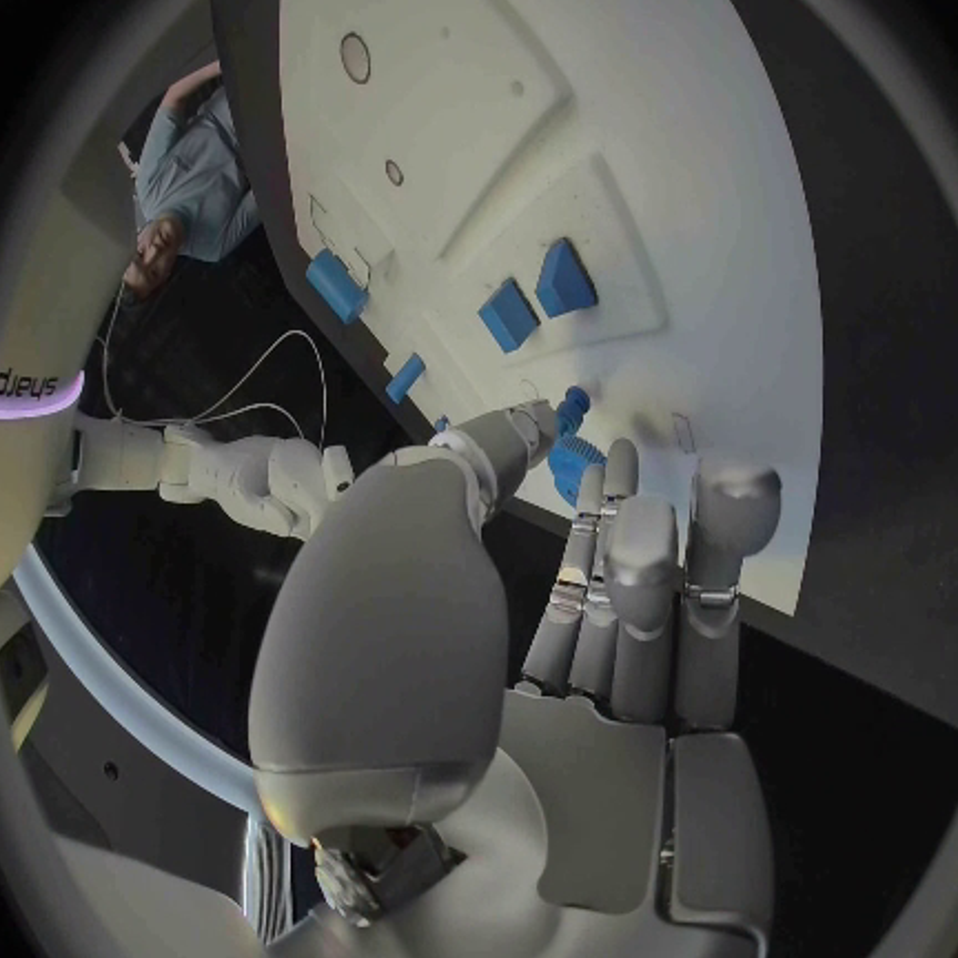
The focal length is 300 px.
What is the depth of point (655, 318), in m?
0.088
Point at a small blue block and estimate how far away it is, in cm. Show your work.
Position in the image: (566, 284)
Edge pixels: (548, 256), (575, 309)
Size in pixels = sqrt((575 - 548)^2 + (309 - 256)^2) = 59 px
True size: about 1.8 cm
Distance = focal length * true size / size in pixels = 300 * 1.8 / 59 = 9.2 cm
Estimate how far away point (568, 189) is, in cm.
7.2
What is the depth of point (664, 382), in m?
0.113
